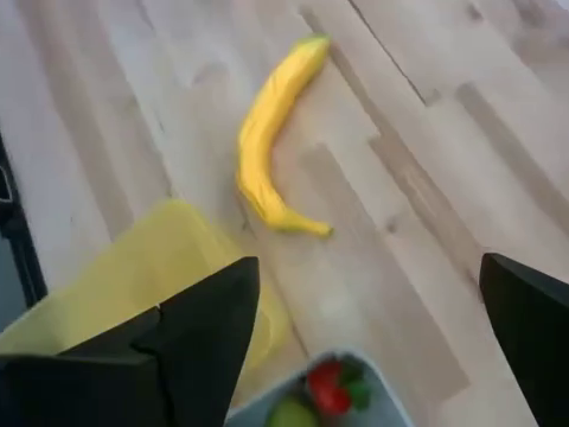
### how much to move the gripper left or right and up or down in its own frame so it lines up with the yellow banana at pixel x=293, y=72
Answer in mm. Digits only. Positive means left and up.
52, 51

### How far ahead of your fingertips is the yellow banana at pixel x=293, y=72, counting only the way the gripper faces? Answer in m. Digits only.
0.241

